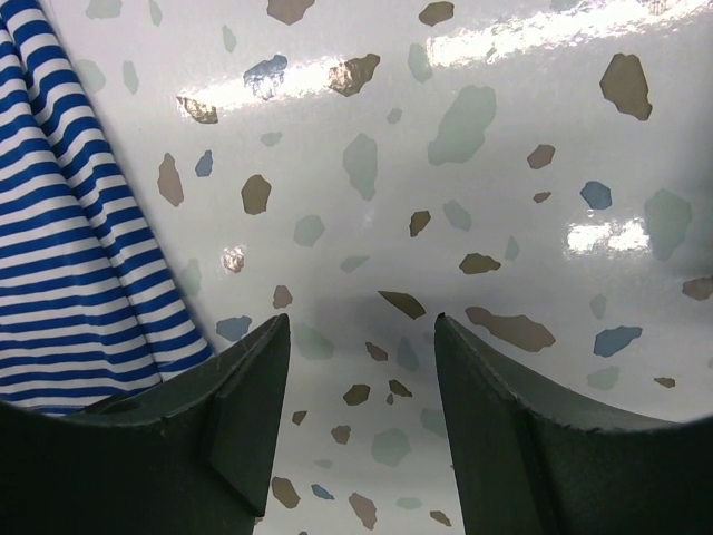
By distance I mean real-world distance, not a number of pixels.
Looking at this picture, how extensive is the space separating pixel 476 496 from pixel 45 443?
0.083 m

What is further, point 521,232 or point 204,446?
point 521,232

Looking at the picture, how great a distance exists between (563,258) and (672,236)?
3.1 centimetres

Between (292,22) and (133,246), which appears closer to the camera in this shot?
(292,22)

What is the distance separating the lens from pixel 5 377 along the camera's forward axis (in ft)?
0.788

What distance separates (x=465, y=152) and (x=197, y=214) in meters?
0.109

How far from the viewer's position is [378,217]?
157 millimetres

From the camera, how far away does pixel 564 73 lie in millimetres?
126

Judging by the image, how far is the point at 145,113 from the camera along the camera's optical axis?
0.563 ft

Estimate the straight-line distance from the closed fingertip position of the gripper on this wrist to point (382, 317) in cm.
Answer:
2.1

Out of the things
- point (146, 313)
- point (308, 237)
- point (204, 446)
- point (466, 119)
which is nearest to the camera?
point (204, 446)

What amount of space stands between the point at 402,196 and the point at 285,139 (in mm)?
47

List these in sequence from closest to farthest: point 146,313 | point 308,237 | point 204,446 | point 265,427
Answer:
point 204,446
point 265,427
point 308,237
point 146,313

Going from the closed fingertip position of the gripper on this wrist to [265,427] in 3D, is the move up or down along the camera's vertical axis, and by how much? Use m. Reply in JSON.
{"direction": "down", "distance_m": 0.022}

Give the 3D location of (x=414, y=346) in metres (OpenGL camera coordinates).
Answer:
(0.019, -0.027, -0.168)

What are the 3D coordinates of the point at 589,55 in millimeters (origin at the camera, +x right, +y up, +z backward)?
(64, 62, -123)

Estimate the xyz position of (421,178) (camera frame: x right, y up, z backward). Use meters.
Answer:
(0.019, 0.032, -0.148)

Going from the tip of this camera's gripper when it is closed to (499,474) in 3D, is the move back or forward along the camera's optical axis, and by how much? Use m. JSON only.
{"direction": "back", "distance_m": 0.071}

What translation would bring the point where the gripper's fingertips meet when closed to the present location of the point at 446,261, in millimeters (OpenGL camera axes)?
(30, 22, -5)

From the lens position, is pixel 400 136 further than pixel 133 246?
No

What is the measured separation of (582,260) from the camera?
0.462ft

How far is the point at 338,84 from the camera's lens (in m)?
0.146

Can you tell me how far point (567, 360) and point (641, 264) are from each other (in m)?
0.040

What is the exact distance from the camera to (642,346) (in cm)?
14.3

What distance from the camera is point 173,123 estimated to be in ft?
0.555

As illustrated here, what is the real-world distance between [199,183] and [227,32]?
56 millimetres

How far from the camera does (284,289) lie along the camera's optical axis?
178mm
